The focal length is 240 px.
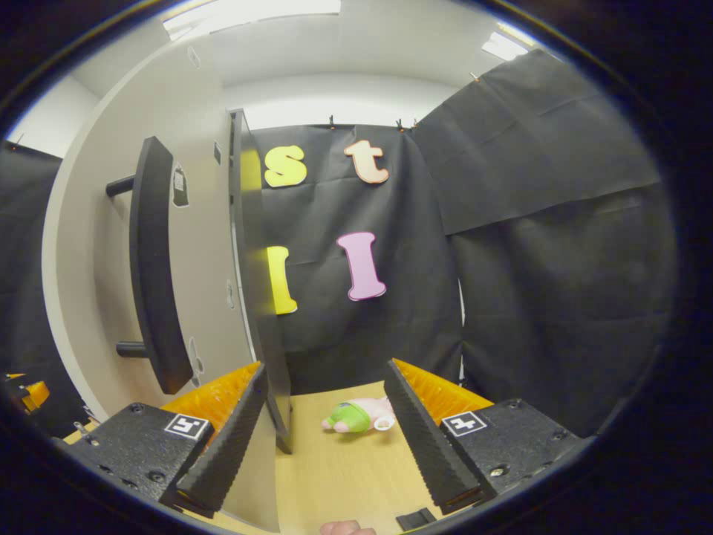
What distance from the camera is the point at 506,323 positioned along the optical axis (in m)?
0.794

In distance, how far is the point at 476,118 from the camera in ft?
2.371

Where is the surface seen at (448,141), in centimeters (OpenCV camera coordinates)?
(45.2, -65.5, 91.0)

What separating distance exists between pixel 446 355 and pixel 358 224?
814 mm

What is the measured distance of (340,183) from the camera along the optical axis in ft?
3.399

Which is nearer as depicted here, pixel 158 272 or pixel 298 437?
pixel 158 272

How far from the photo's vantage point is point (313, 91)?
43.70 inches

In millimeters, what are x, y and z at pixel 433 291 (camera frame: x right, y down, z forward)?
(349, 120, 1034)

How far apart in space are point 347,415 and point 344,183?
1.015 metres

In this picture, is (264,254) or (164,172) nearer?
(164,172)

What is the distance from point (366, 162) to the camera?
106.9 centimetres

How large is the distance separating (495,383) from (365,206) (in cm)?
108.2

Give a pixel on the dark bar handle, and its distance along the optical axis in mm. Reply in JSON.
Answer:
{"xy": [153, 267], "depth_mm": 74}

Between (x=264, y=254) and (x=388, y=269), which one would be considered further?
(x=388, y=269)

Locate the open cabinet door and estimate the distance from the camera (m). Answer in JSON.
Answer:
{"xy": [249, 253], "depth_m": 0.424}

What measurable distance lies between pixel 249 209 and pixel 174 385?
1.524ft

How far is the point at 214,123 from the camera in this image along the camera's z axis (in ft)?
0.923

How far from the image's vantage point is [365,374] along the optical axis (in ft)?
3.213

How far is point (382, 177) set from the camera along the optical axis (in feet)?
3.503
